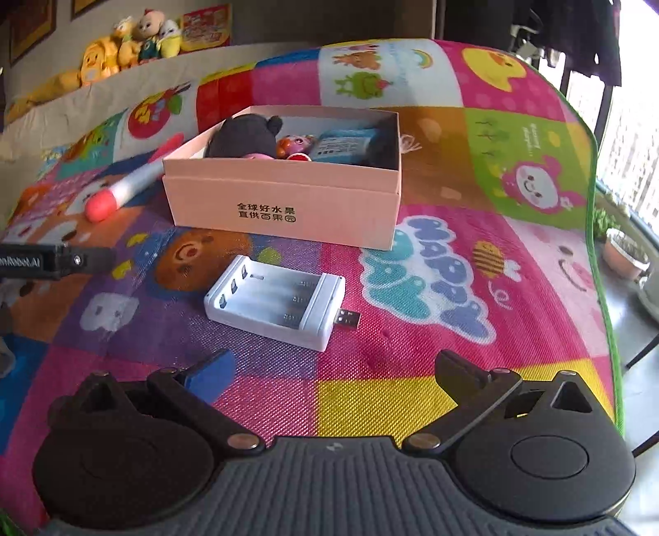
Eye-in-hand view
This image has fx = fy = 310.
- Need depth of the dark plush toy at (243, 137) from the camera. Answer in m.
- 0.27 metres.
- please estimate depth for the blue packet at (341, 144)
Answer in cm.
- 30 centimetres.
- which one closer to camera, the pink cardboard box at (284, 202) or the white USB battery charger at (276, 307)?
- The white USB battery charger.
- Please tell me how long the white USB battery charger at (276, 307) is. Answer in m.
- 0.09 metres.
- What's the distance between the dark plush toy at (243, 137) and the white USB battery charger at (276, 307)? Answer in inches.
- 7 inches.
